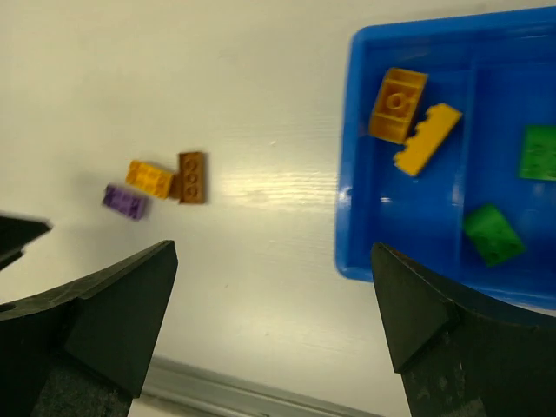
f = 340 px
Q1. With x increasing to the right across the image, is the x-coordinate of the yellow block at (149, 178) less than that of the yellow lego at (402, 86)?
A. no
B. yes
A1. B. yes

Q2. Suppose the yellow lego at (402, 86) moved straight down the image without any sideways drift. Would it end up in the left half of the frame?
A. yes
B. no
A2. B. no

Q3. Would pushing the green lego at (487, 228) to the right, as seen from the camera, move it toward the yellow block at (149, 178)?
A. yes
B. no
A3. B. no

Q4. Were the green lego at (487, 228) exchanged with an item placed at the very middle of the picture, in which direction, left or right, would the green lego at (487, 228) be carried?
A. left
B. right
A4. A. left

